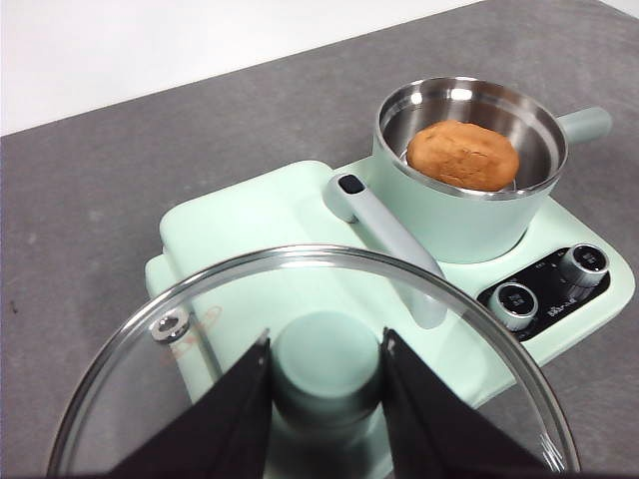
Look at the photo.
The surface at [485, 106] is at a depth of 430 millimeters.
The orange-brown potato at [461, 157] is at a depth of 369 millimeters.
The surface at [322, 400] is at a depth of 99 millimeters.
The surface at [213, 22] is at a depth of 625 millimeters.
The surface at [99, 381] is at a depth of 150 millimeters.
